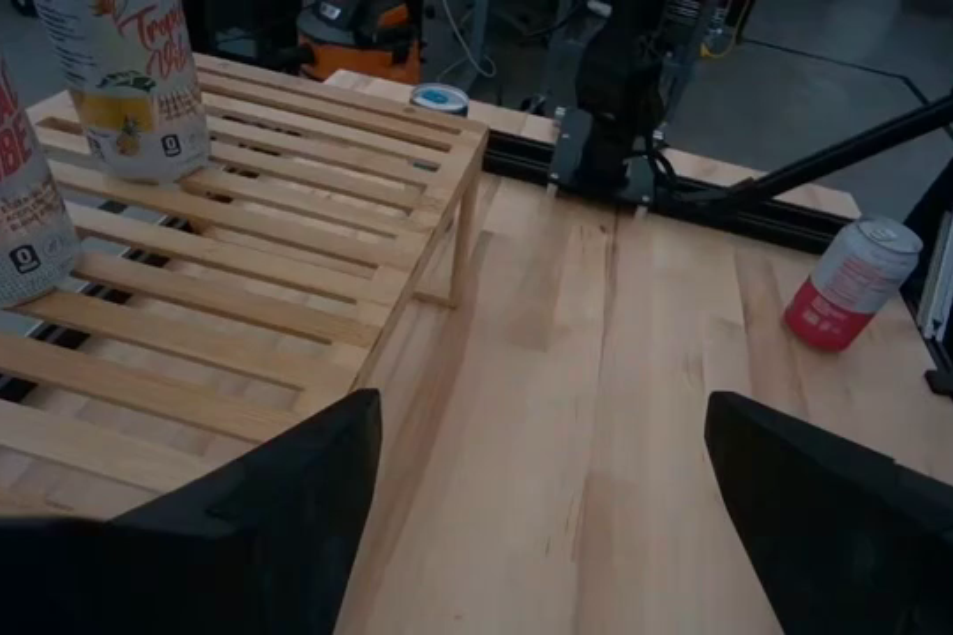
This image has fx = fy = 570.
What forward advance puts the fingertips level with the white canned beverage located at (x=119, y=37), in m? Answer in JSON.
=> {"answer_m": 0.172}
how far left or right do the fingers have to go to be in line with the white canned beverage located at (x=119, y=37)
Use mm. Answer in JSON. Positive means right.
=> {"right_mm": -175}
